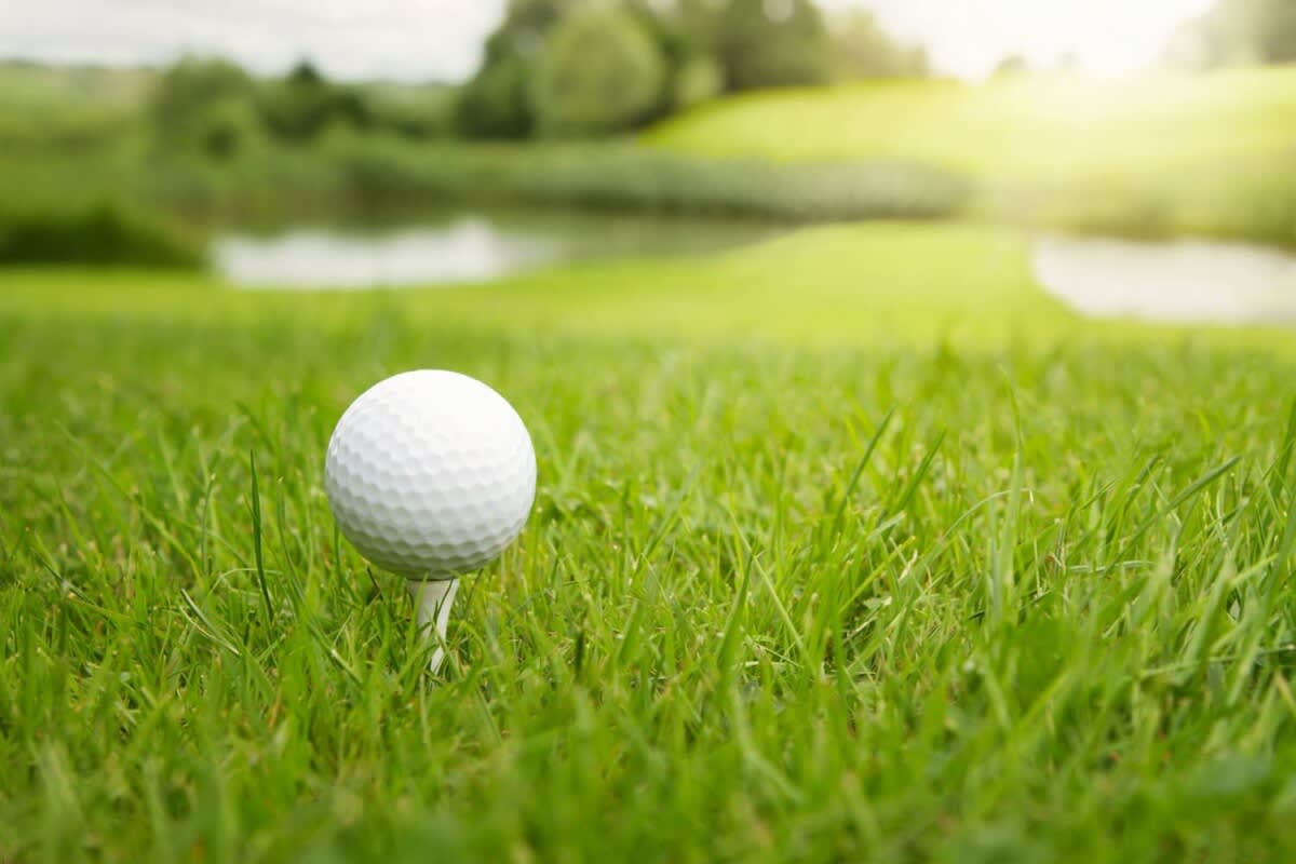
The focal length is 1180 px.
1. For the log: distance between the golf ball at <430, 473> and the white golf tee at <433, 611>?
Best guess: 2.9 cm.
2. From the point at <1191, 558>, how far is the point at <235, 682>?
Looks like 19.5 cm.
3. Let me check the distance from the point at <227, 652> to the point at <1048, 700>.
Looks like 16.2 cm.
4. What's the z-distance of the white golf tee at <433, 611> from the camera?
The depth is 24.2 cm.
